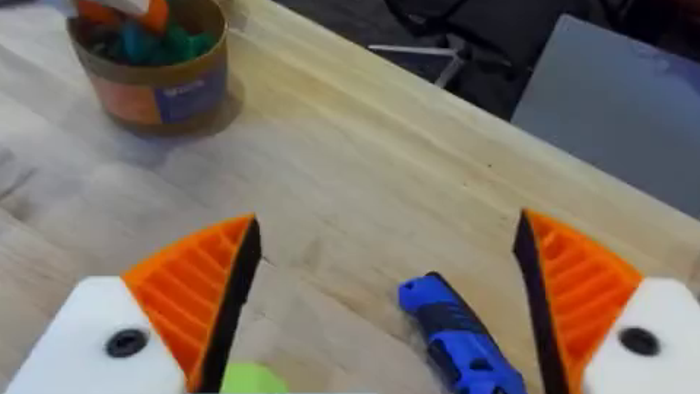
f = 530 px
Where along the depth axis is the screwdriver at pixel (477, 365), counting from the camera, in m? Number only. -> 0.411
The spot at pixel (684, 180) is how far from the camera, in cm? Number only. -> 142.3
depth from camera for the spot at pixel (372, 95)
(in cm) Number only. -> 62.6
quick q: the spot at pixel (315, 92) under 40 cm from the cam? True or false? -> false
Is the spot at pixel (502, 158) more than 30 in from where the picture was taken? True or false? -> false
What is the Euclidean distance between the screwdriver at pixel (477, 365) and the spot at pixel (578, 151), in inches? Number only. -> 49.0
